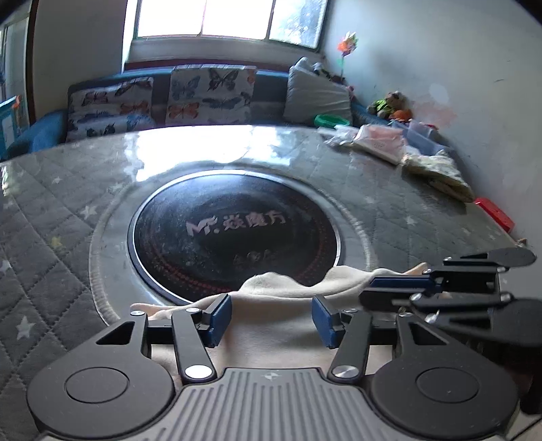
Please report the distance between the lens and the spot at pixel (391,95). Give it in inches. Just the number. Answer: 63.5
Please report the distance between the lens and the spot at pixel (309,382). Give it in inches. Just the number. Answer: 2.2
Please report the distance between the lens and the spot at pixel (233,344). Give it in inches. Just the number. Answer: 5.8
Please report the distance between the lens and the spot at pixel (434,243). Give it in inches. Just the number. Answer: 12.1
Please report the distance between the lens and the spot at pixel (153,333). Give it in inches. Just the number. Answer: 3.4
